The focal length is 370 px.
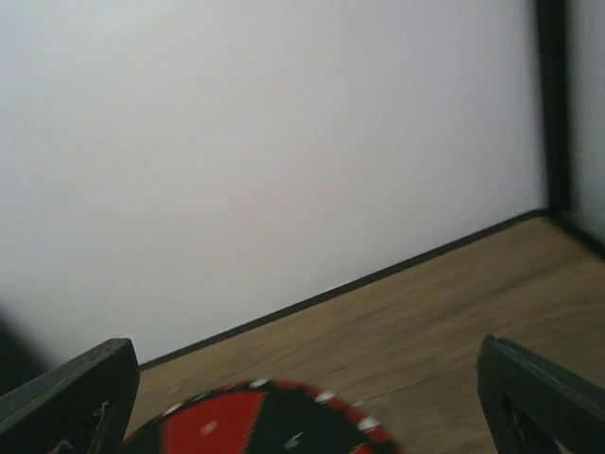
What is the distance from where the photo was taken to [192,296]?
21.49 inches

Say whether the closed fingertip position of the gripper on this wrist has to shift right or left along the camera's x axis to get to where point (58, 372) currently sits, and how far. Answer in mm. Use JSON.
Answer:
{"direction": "left", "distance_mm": 49}

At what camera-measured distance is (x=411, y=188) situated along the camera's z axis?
489 millimetres

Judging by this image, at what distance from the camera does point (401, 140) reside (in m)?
0.454

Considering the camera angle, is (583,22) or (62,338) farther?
(62,338)

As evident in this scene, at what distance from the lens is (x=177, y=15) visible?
1.196 ft

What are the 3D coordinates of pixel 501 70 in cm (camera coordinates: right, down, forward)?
(23.1, -18.0, 42.0)

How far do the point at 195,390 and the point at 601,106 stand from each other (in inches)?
22.93

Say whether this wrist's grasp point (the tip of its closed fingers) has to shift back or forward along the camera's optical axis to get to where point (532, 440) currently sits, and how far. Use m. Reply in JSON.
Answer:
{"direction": "back", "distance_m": 0.017}

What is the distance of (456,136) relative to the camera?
458 mm

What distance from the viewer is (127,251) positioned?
19.58 inches

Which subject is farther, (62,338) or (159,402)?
(62,338)

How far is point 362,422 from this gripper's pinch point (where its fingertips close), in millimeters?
318

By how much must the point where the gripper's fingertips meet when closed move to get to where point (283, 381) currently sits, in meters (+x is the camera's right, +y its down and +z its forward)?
(-0.023, 0.153, 0.350)

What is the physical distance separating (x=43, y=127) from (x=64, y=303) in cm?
26.1

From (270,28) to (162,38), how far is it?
11.2 cm

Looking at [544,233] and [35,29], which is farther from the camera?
[544,233]

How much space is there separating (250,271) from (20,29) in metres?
0.372

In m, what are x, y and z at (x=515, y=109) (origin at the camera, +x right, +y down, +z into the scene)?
(0.262, -0.144, 0.446)

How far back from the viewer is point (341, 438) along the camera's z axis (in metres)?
0.359

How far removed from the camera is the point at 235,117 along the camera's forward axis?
16.59 inches

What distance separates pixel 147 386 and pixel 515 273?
52.2 cm

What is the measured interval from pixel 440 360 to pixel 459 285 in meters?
0.108

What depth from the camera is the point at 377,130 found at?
444 millimetres

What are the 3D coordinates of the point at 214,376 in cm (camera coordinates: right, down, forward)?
(-11.8, 20.4, 50.0)

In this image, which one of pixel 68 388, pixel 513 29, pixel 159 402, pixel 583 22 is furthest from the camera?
pixel 159 402

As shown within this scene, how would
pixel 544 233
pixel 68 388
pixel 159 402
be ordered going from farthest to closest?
pixel 159 402 > pixel 544 233 > pixel 68 388
